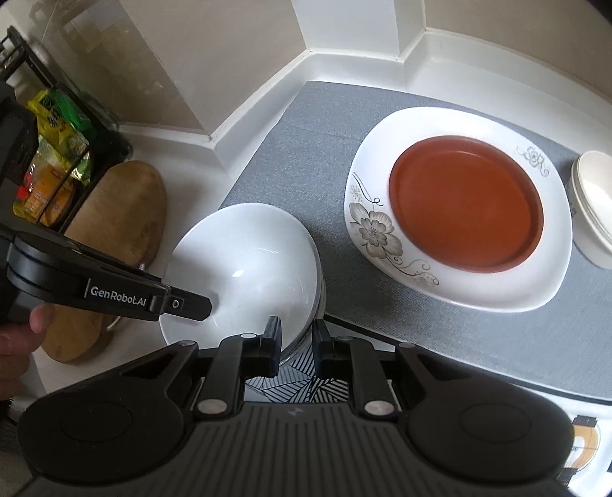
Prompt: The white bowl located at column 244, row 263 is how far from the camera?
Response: 0.194 m

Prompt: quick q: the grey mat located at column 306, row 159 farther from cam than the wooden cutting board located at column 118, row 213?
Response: no

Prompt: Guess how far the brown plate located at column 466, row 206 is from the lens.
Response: 0.224 m

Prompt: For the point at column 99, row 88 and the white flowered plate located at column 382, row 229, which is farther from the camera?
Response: the point at column 99, row 88

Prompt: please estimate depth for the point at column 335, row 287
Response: 0.238 m

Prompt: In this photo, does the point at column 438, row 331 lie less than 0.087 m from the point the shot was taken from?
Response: no

